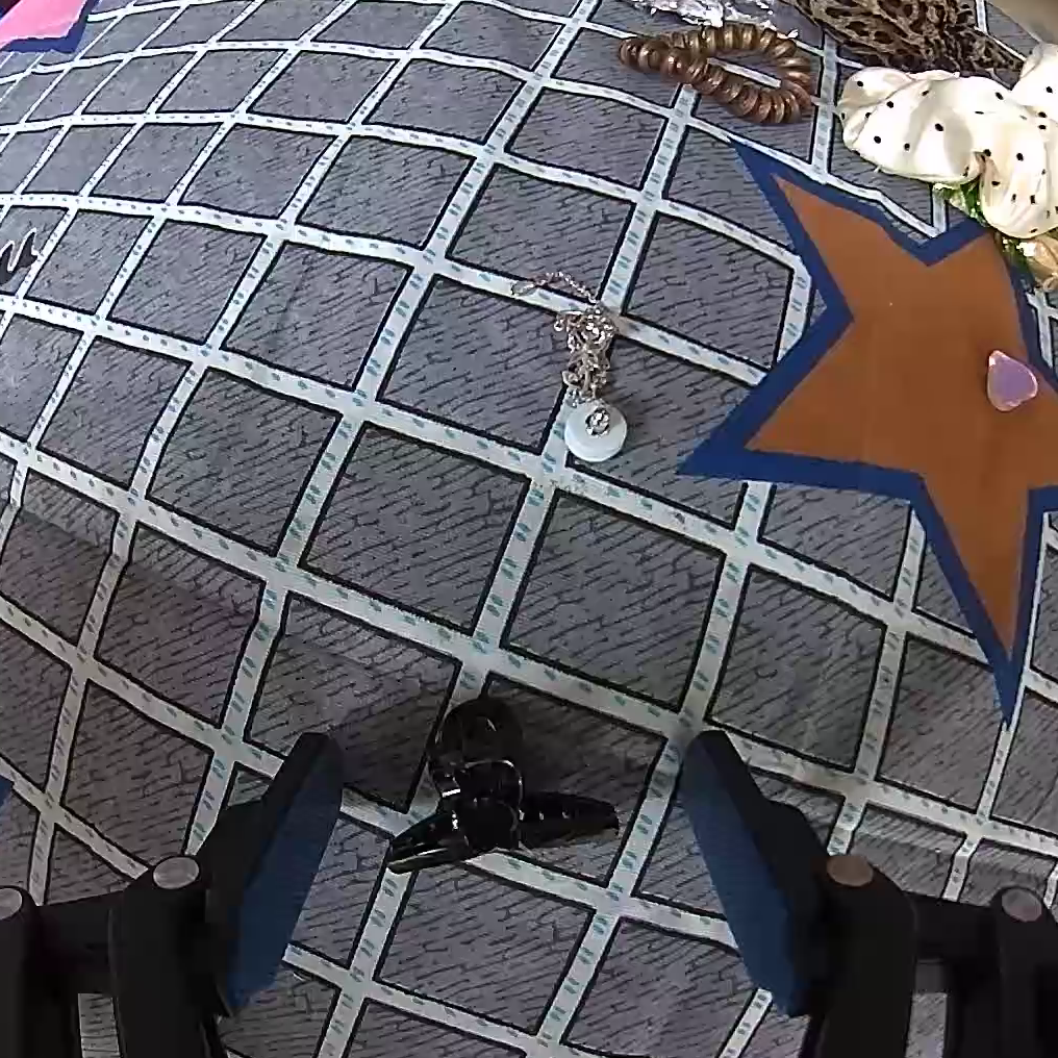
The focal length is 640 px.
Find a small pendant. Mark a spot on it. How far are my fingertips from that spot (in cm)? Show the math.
Where the fingertips would meet: pixel (515, 760), depth ≈ 12.9 cm
Small pendant: pixel (593, 429), depth ≈ 12.6 cm
Forward = object depth - fingertip depth = 12.6 - 12.9 = -0.3 cm
Right of the fingertips ≈ 1.5 cm
Down from the fingertips ≈ -6.7 cm
Straight-line distance = sqrt(forward^2 + right^2 + down^2) = sqrt((-0.3)^2 + 1.5^2 + (-6.7)^2) = 6.9 cm
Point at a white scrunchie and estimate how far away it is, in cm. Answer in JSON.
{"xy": [929, 124], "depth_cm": 11.3}
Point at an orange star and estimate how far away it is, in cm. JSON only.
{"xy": [877, 401], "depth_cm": 13.2}
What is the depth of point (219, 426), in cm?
13.2
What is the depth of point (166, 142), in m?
0.15
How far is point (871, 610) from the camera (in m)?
0.13
